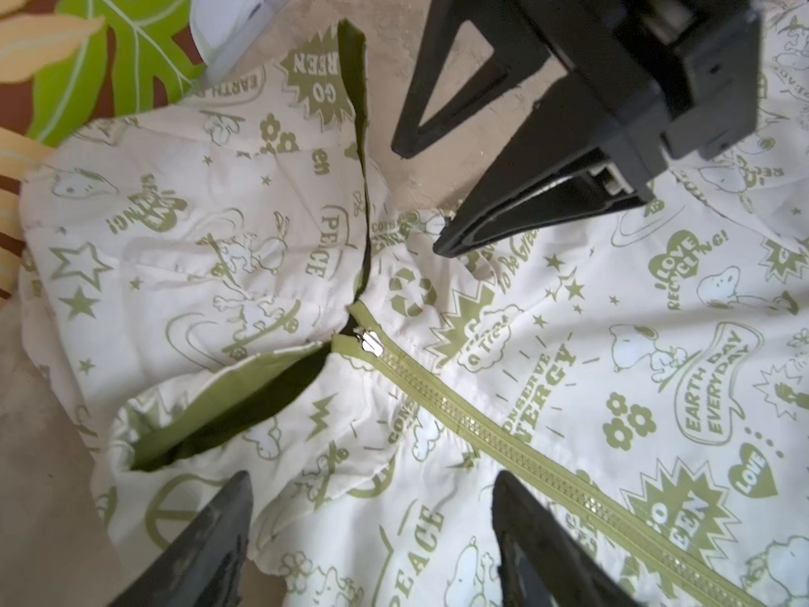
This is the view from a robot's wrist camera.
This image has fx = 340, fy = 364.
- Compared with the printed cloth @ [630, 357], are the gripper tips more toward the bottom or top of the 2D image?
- The gripper tips are nearer the bottom of the 2D image than the printed cloth @ [630, 357].
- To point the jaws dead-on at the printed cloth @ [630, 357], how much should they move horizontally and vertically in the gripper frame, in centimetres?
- The alignment correction needed for the printed cloth @ [630, 357] in the end effector's frame is 16.5 cm right and 4.1 cm down.
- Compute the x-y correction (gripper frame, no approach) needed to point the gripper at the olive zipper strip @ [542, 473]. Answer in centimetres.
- Move the gripper 9.5 cm right and 8.0 cm down.
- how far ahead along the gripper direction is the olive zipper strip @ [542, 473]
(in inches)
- Something like 2.6 in.
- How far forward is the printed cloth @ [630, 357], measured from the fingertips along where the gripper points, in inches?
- Approximately 4.6 in.
